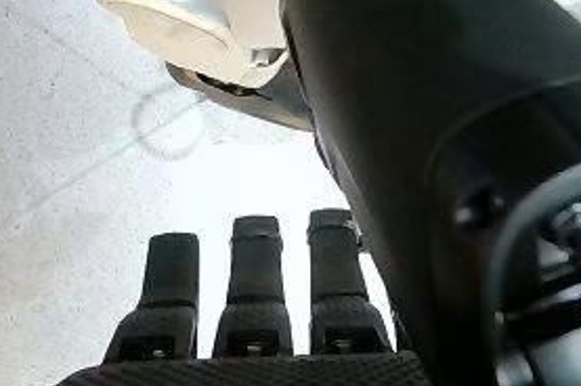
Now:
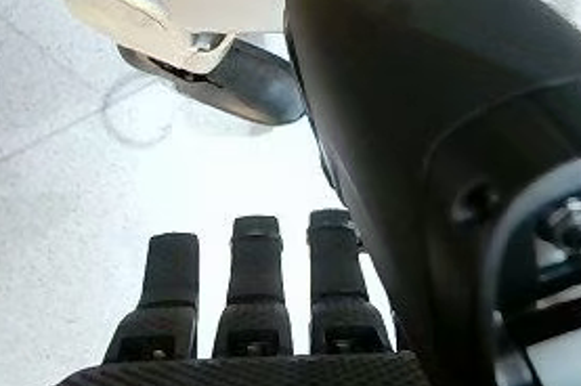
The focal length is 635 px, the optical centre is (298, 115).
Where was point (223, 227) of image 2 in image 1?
hidden
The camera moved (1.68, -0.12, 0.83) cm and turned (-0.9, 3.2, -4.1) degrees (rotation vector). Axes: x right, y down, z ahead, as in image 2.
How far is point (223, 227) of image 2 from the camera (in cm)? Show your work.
In image 1: hidden, so can't triangulate
Estimated depth: about 74.1 cm
